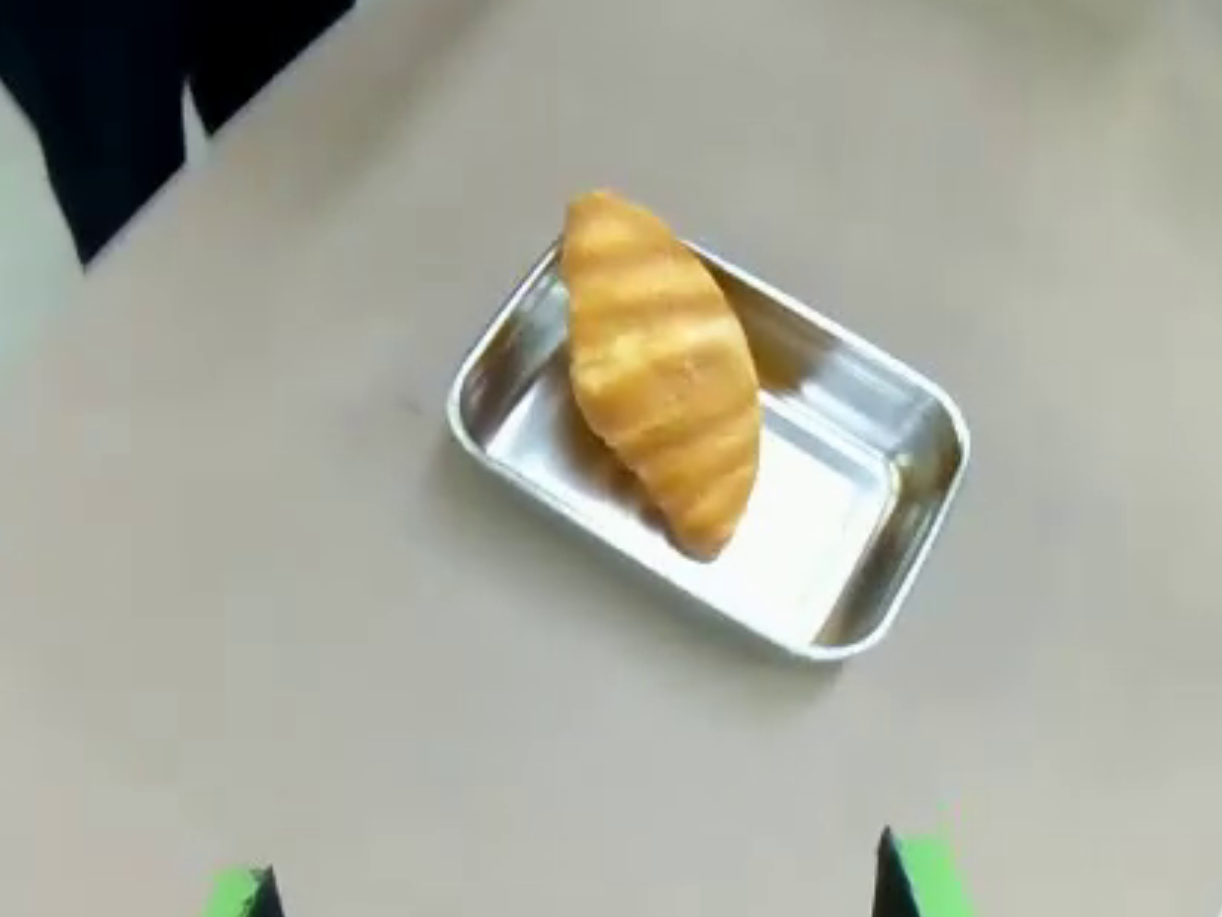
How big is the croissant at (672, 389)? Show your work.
Actual span ≈ 13.5 cm
Endpoints: (569, 209), (742, 511)
Span in the image = √((742 − 569)² + (511 − 209)²) = 348 px
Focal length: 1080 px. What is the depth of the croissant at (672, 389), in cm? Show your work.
Depth = focal length × actual span ÷ span in the image = 1080 × 13.5 ÷ 348 = 41.9 cm
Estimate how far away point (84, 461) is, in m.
0.43
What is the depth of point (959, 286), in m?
0.49
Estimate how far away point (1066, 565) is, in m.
0.45
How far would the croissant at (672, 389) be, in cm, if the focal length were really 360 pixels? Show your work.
Depth = focal length × actual span ÷ span in the image = 360 × 13.5 ÷ 348 = 14.0 cm
